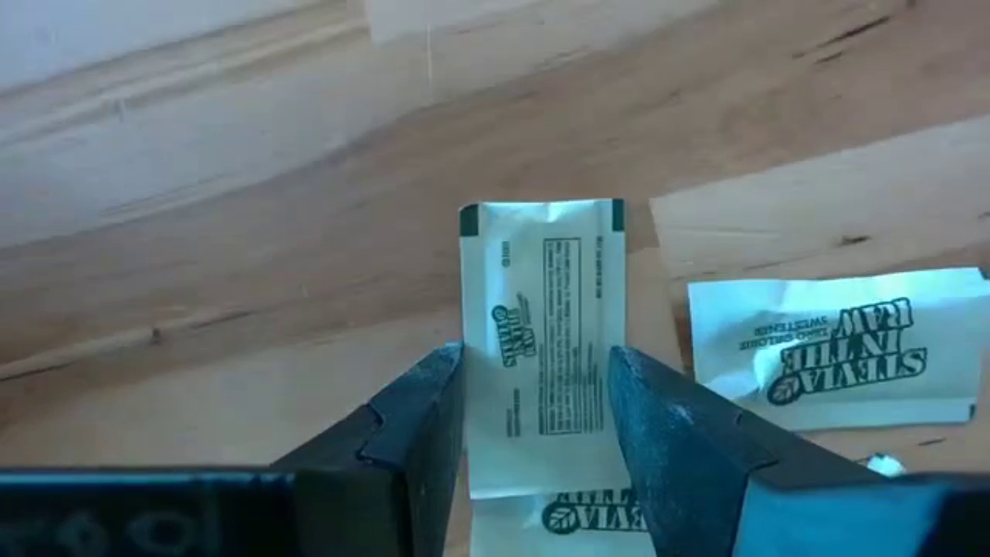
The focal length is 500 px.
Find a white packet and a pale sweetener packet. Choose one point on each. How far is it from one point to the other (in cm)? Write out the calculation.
White packet: at (542, 248), depth ≈ 10.2 cm
Pale sweetener packet: at (846, 353), depth ≈ 10.3 cm
Offset across the image ≈ 6.7 cm
Depth offset = 10.3 - 10.2 = 0.1 cm
Total distance = sqrt(offset across the image^2 + depth offset^2) = sqrt(6.7^2 + 0.1^2) = 6.7 cm
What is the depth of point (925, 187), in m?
0.099
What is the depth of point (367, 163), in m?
0.102
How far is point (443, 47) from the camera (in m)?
0.098
